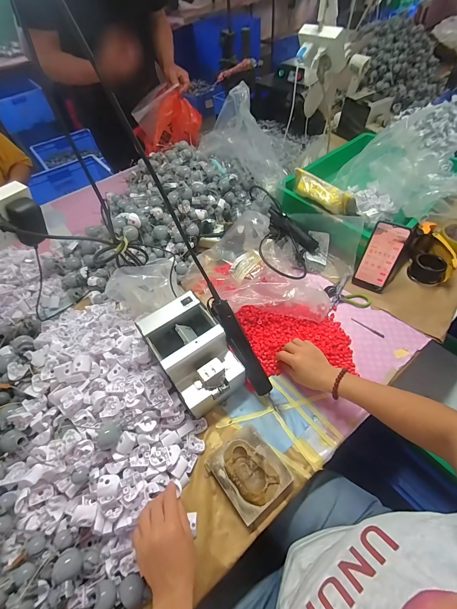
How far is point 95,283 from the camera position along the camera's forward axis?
720 millimetres

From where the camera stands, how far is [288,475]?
1.543ft

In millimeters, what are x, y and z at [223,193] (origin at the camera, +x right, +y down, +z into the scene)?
(-16, -351, 877)

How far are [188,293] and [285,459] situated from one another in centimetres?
35.5

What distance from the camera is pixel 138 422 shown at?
18.87 inches

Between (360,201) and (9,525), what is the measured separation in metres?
1.06

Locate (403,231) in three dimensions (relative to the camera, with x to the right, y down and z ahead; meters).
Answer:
(0.400, -0.166, 0.634)

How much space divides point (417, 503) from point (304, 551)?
59.5 cm

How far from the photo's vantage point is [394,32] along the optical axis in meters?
1.64

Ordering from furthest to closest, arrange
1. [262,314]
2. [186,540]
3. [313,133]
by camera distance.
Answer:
[313,133]
[262,314]
[186,540]

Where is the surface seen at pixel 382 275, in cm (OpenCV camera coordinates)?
(38.2, -7.2, 68.8)

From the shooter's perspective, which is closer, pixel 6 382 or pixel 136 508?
pixel 136 508

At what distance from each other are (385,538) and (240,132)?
3.006 feet

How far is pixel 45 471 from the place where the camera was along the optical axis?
0.44m

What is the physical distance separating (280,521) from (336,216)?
69.6cm

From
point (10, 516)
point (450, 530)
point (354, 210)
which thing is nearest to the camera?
point (450, 530)

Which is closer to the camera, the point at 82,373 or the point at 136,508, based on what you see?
the point at 136,508

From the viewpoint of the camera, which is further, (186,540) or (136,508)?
(136,508)

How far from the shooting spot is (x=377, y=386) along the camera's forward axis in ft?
1.54

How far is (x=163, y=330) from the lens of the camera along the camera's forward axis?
0.52 metres

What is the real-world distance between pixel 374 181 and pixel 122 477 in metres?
1.04

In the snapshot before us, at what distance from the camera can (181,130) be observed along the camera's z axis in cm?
109.2

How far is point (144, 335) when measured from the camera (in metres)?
0.50
